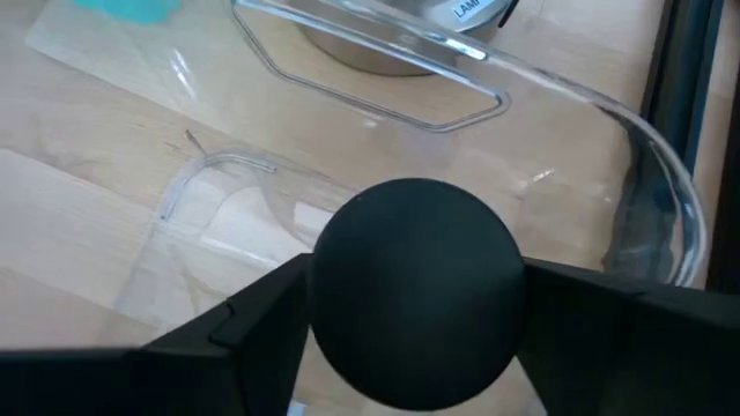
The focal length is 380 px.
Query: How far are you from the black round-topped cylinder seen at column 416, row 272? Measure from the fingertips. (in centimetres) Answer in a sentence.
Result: The Euclidean distance from the gripper fingertips to the black round-topped cylinder seen at column 416, row 272 is 3.4 centimetres.
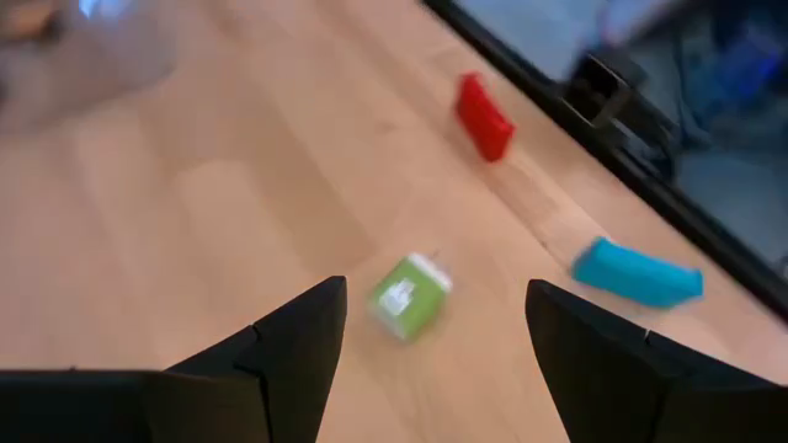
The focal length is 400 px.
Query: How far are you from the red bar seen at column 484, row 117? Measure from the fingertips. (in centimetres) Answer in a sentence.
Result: The Euclidean distance from the gripper fingertips to the red bar seen at column 484, row 117 is 21.4 centimetres.
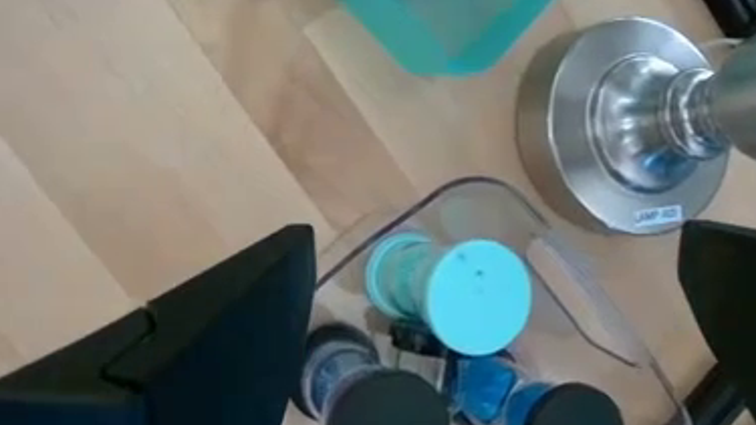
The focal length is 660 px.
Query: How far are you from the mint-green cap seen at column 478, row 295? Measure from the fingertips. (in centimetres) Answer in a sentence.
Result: The Euclidean distance from the gripper fingertips to the mint-green cap seen at column 478, row 295 is 14.9 centimetres.
